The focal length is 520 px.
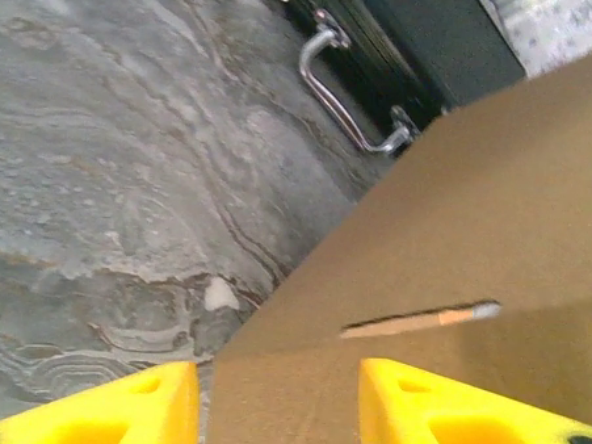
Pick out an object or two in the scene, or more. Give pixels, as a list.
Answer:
- thin slit (420, 322)

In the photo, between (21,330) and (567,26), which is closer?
(21,330)

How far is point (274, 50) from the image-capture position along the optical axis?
36.4cm

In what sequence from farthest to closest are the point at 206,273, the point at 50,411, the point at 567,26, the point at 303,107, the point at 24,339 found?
the point at 567,26
the point at 303,107
the point at 206,273
the point at 24,339
the point at 50,411

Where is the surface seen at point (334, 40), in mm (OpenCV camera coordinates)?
(28, -133, 371)

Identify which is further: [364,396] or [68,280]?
[68,280]

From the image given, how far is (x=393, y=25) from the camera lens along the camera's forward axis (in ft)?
1.193

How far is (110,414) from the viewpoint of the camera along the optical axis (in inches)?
2.80

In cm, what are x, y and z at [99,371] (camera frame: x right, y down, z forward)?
(-8.3, 6.3, 21.6)

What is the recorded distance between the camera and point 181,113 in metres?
0.288

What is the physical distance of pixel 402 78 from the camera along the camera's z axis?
38.1cm

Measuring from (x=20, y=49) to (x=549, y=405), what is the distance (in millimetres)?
248

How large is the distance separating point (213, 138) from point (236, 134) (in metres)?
0.020

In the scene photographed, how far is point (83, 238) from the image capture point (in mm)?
227

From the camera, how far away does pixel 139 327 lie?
23.4cm

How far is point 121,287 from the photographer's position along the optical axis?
0.234 meters

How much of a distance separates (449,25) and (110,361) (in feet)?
1.220

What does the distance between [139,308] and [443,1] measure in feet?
1.191
